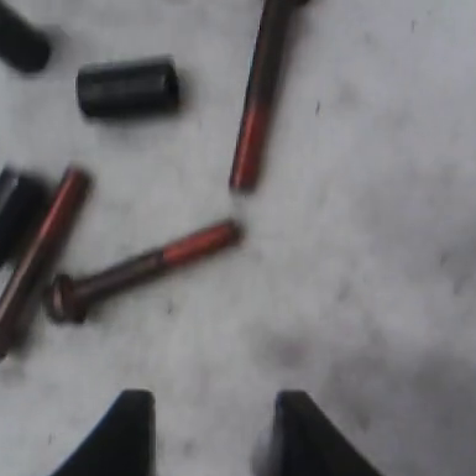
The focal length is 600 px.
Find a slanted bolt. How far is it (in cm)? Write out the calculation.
Position in the image: (142, 271)
Edges: (44, 306), (236, 242)
Span in the image = √((236 - 44)² + (306 - 242)²) = 202 px
Physical span ≈ 7.1 cm
Distance = focal length · physical span / span in the image = 600 · 7.1 / 202 = 21.1 cm
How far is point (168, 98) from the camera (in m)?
0.210
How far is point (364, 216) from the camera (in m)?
0.202
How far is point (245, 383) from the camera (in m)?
0.209
